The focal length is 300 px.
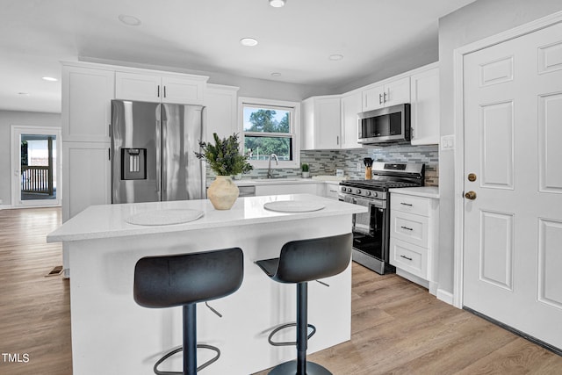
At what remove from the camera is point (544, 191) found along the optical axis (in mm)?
1951

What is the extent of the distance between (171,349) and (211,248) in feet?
1.83

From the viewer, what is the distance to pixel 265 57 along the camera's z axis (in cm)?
370

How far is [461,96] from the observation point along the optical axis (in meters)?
2.43

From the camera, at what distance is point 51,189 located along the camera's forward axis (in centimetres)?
826

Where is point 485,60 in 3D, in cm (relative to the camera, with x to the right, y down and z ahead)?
(153, -95, 227)

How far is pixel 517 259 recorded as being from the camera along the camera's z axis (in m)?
2.11

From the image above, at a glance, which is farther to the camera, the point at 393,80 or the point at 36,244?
the point at 36,244

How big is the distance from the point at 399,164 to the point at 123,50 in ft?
11.6

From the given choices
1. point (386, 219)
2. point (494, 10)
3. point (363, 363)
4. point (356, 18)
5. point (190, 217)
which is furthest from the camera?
point (386, 219)

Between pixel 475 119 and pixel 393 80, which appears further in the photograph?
pixel 393 80

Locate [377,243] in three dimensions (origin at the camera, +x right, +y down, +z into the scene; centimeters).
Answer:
(105, 61, 330)

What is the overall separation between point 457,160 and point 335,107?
2373mm

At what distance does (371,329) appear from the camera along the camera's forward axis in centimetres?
219

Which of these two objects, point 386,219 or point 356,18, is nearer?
point 356,18

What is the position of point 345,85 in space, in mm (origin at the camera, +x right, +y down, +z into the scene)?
(1072, -1691, 5023)

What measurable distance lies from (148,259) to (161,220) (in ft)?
1.10

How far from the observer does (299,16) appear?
2672 millimetres

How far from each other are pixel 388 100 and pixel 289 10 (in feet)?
5.42

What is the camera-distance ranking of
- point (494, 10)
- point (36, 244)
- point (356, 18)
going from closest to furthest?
point (494, 10), point (356, 18), point (36, 244)

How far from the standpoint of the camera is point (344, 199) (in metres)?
3.81

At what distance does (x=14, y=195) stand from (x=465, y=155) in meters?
9.74

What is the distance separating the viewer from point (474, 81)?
2346mm
